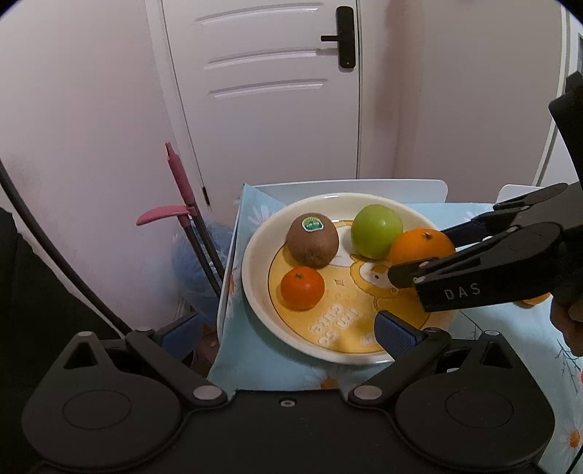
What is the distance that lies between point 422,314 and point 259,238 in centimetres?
16.8

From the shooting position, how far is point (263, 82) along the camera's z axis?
0.958 metres

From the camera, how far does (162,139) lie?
976 millimetres

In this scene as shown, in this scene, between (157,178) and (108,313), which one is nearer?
(108,313)

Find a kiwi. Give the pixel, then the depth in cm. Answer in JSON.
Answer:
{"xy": [312, 241], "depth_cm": 24.7}

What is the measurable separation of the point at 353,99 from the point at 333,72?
0.150 metres

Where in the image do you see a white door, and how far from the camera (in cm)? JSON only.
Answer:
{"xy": [262, 91], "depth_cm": 98.4}

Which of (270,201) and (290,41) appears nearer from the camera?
(270,201)

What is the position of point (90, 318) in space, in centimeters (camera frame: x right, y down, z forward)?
(-35.9, 11.9, 38.6)

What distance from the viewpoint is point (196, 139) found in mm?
1119

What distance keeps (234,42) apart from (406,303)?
1.110 meters

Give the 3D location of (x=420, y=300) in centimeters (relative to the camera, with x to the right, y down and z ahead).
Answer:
(7.5, 2.7, 14.0)

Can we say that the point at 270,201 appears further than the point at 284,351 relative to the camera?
Yes

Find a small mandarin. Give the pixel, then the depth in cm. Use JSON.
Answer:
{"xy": [301, 288], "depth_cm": 21.8}

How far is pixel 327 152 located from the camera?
119.0 centimetres

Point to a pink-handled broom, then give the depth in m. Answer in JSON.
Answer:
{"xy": [179, 175], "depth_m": 0.403}

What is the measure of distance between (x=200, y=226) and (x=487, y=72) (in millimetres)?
765

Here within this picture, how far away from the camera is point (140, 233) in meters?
0.839

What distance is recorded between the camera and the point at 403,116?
1.005 m

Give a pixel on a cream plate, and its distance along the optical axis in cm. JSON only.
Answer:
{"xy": [255, 288], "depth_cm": 22.7}

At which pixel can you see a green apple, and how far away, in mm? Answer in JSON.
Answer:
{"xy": [377, 230], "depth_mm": 242}

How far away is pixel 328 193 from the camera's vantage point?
12.73 inches

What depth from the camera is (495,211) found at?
0.167m
